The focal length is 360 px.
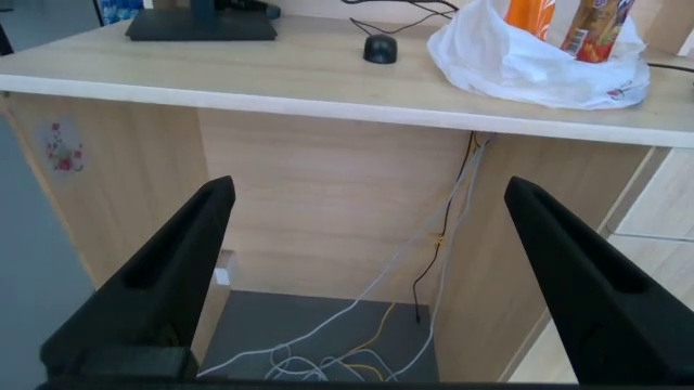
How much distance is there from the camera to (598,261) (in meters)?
0.094

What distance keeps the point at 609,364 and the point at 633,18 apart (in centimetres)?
101.4

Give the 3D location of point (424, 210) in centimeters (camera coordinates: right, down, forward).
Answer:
(23.3, 2.0, 104.5)

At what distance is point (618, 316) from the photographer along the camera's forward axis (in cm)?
7.7

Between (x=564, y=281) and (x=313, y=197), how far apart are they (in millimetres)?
960

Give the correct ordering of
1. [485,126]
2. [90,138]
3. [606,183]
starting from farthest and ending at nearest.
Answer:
[90,138] > [606,183] > [485,126]

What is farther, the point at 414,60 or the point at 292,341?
the point at 292,341

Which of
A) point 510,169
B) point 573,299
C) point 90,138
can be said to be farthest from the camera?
point 510,169

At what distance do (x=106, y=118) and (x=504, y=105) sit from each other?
0.612m

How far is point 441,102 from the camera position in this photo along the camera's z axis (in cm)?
42.0

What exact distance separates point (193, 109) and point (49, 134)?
16.25 inches

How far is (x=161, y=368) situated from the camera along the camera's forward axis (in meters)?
0.063

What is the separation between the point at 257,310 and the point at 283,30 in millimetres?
940

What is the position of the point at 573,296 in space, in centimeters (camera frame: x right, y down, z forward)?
(6.0, 2.4, 9.3)

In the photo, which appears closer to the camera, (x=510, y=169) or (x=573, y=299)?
(x=573, y=299)

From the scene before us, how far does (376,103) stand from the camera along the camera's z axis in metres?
0.405

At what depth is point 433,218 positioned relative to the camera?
1053 mm

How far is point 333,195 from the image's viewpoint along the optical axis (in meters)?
1.034

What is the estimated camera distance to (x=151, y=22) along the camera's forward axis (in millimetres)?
585

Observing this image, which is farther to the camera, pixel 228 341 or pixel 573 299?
pixel 228 341

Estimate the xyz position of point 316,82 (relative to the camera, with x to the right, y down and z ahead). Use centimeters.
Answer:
(-3.7, -15.1, 44.2)

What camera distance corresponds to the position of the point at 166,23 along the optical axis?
587mm

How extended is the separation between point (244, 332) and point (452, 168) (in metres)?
0.852
